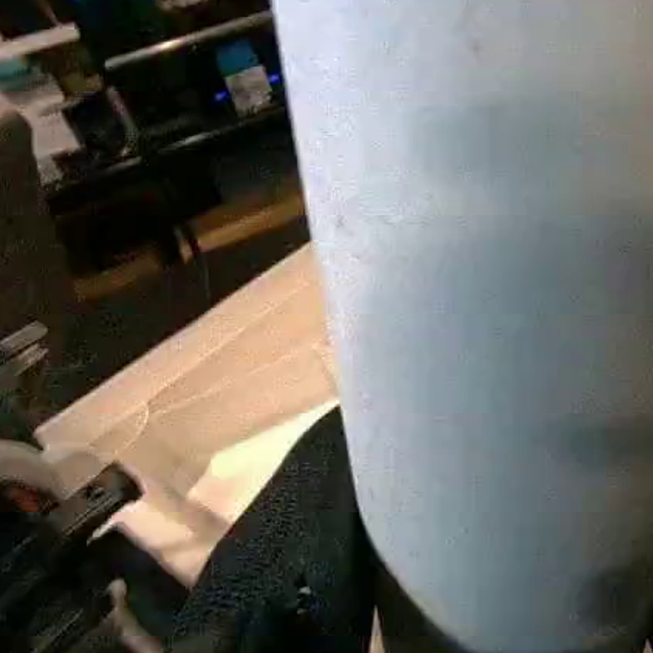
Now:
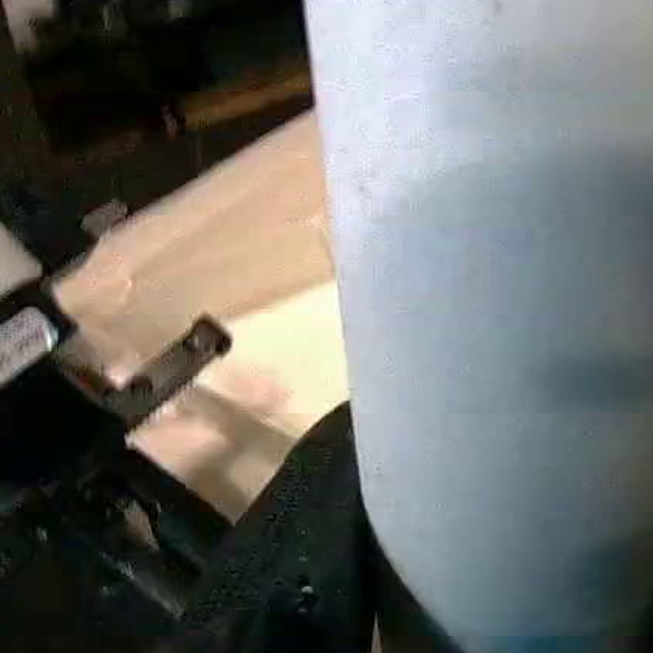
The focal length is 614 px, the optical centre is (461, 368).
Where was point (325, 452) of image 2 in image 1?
on the gripper
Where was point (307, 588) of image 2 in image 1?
on the gripper
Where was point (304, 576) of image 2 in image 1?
on the gripper
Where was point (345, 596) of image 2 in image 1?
on the gripper
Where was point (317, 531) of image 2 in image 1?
on the gripper
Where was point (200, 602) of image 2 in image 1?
on the gripper
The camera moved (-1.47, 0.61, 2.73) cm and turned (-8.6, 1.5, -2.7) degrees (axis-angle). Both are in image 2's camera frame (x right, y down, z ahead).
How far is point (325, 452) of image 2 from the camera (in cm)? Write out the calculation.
Match in image 1: it moves with the camera, so can't triangulate
Estimated depth ≈ 7.8 cm
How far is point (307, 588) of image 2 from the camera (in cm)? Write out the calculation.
Match in image 1: it moves with the camera, so can't triangulate
Estimated depth ≈ 6.1 cm
